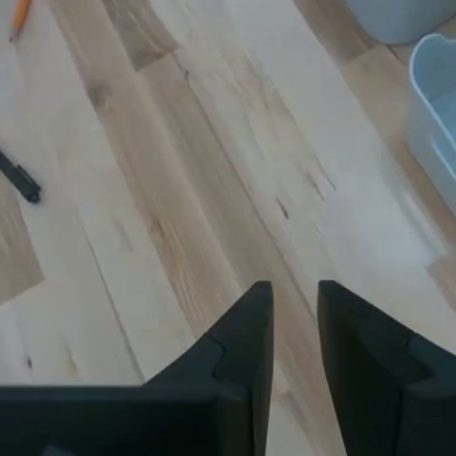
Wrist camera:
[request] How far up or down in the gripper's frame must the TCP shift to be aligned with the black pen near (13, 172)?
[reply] 26 millimetres down.
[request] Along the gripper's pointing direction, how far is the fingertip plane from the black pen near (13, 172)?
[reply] 231 millimetres.
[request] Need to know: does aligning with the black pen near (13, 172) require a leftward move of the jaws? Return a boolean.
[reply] True
